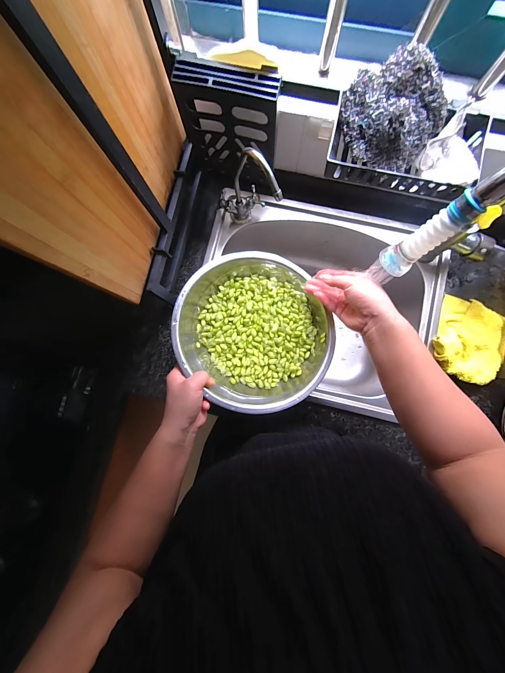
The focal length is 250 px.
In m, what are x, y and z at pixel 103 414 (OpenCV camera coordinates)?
(-0.309, 0.162, 0.515)

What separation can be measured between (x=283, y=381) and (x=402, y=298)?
12.77 inches

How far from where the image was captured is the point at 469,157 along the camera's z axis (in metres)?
0.30

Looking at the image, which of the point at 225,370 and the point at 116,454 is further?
the point at 116,454

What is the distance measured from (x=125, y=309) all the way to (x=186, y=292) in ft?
0.65

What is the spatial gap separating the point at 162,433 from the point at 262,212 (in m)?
0.47

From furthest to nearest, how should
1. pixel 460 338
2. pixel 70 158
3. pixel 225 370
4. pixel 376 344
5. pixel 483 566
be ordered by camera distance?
pixel 460 338 > pixel 225 370 > pixel 376 344 > pixel 70 158 > pixel 483 566

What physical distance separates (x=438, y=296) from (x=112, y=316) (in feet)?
2.17

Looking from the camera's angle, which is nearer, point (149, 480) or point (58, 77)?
point (58, 77)

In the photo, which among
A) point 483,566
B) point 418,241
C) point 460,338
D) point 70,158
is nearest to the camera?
point 483,566

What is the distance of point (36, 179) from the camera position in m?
0.20

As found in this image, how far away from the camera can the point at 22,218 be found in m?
0.20

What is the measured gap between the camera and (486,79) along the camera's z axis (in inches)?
13.30

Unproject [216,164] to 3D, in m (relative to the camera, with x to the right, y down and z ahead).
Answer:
(-0.062, -0.298, 0.430)

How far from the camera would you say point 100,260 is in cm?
29.8

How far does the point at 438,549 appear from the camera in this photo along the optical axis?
18.2cm

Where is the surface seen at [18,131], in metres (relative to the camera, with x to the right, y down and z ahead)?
(-0.173, -0.151, 0.184)

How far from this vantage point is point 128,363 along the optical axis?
20.41 inches

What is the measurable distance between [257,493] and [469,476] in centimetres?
21.8

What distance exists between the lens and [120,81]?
267mm

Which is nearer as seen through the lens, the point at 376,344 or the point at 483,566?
the point at 483,566

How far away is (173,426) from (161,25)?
47.5 centimetres

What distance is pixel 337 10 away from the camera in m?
0.30
